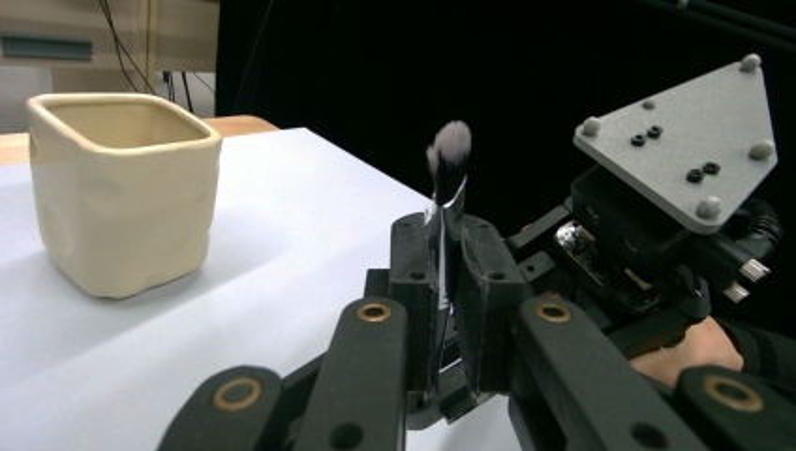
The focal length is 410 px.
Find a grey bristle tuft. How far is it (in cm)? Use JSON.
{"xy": [451, 149], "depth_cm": 8.1}
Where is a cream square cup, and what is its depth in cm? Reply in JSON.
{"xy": [121, 194], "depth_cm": 21.8}
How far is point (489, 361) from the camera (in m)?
0.081
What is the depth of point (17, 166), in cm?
34.0
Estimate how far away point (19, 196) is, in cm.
30.9
